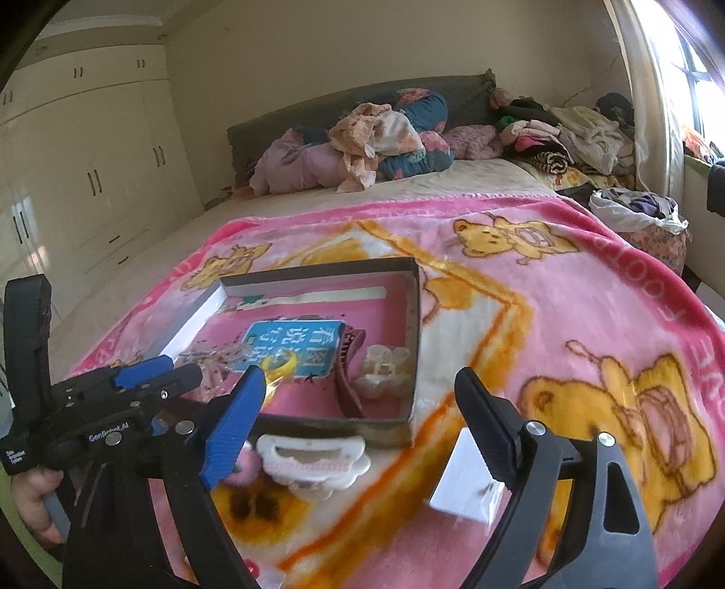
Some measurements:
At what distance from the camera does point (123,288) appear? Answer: Approximately 71.9 cm
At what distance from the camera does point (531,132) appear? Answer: Approximately 106.1 cm
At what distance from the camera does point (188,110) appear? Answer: Approximately 193.6 cm
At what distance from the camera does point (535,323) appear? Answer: Approximately 23.7 cm
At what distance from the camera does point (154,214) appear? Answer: Approximately 197.4 cm
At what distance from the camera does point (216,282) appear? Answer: Approximately 39.3 cm
